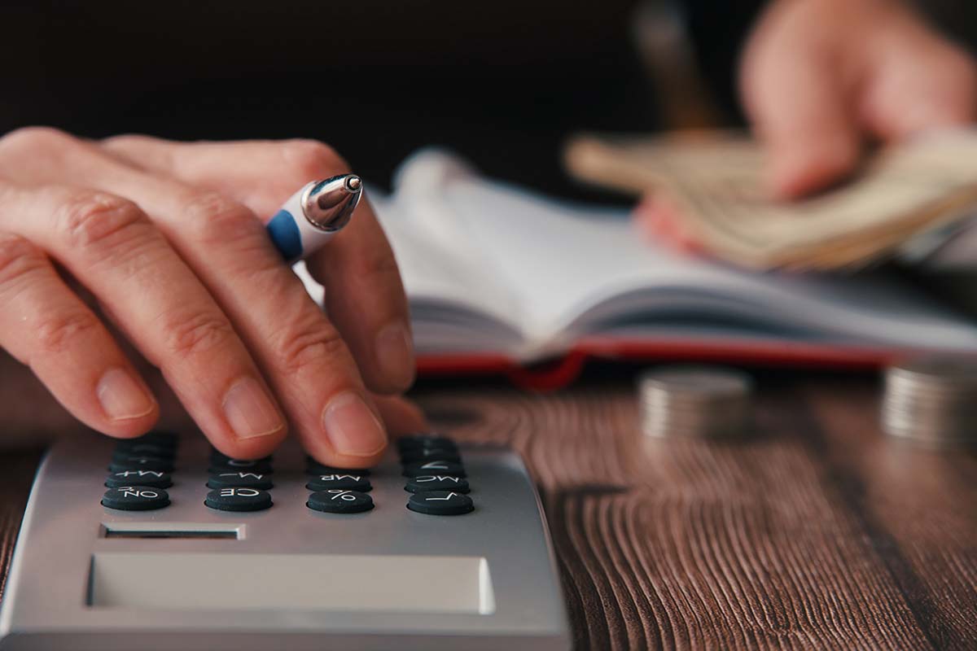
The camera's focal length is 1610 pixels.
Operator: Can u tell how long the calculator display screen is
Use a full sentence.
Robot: Based on the photo, the length of the calculator display screen is estimated at 0.081 meters.
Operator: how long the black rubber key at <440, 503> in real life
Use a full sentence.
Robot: Measured end to end, the black rubber key at <440, 503> is approximately 0.015 meters.
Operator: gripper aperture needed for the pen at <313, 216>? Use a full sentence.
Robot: Side to side, the width of the pen at <313, 216> is about 0.014 meters.
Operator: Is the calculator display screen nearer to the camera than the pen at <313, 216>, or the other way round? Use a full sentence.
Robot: Of the pen at <313, 216> and the calculator display screen, the camera is closer to the calculator display screen.
